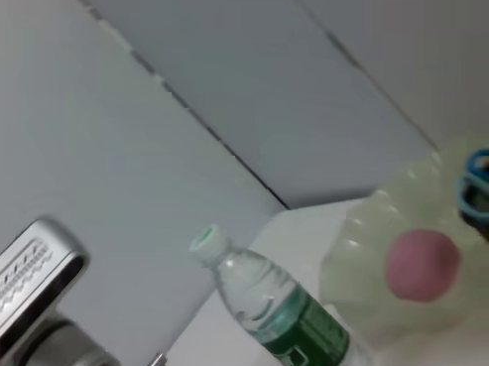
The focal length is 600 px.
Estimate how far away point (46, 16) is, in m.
0.924
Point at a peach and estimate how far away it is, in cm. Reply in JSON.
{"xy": [422, 264], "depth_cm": 48.9}
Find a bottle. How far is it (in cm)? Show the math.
Location: (281, 319)
Opposite edges: (243, 328), (292, 278)
Size in the image = sqrt((292 - 243)**2 + (328 - 278)**2) = 70 px
Physical size ~ 5.8 cm
Depth = focal length * physical size / size in the image = 600 * 5.8 / 70 = 49.7 cm
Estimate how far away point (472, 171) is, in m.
0.390
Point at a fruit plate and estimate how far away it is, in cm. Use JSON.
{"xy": [370, 240], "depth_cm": 59.4}
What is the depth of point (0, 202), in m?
0.866
